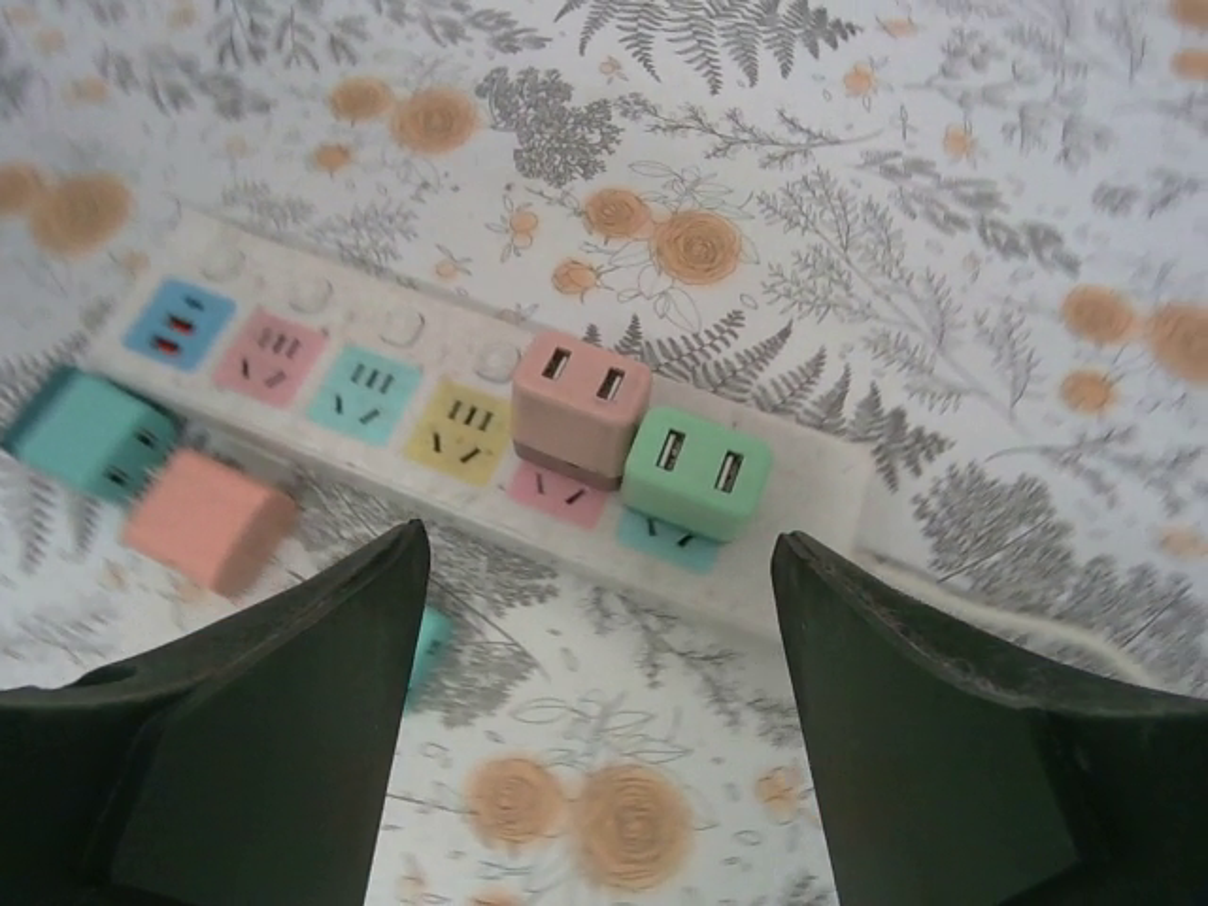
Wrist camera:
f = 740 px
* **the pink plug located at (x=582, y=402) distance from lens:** 22.3 centimetres
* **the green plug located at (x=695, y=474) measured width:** 4.0 centimetres
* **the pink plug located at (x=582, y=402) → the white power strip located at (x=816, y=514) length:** 9.5 centimetres
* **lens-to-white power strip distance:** 25.9 centimetres
